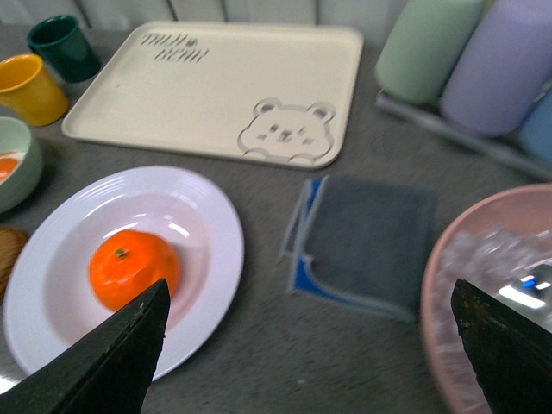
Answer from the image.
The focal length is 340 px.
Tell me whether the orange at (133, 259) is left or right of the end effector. Left, no doubt.
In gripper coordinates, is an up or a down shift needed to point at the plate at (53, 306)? The gripper should go down.
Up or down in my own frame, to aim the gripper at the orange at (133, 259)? Move down.
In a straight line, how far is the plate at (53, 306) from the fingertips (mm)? 299 mm in a straight line.
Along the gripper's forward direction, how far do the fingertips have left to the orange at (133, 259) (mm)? 151 mm or so.
